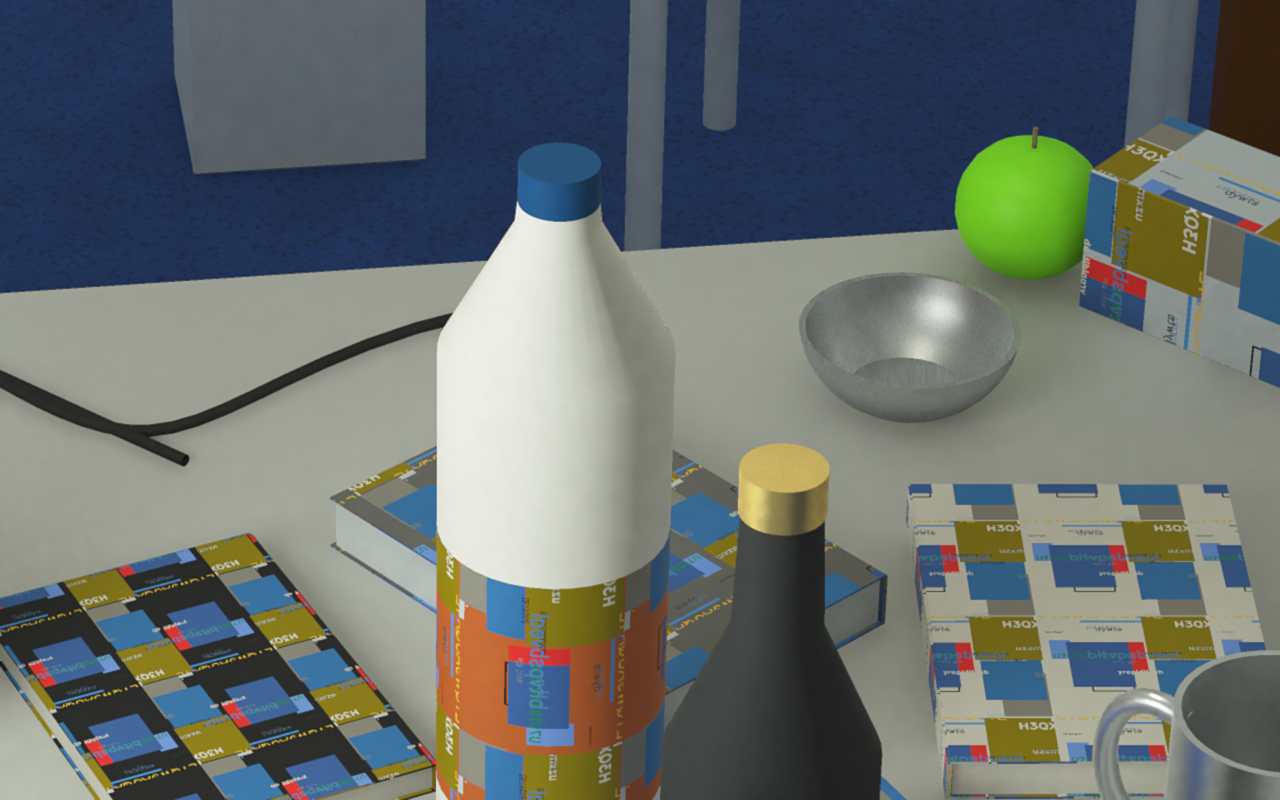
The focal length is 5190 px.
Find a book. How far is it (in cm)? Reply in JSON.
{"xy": [1068, 623], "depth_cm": 214.6}
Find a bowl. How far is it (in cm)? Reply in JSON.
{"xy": [909, 344], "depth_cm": 235.0}
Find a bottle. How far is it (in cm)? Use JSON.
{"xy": [553, 509], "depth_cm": 189.9}
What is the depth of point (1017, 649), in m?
2.13
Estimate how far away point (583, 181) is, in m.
1.86
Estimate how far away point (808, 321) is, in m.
2.32
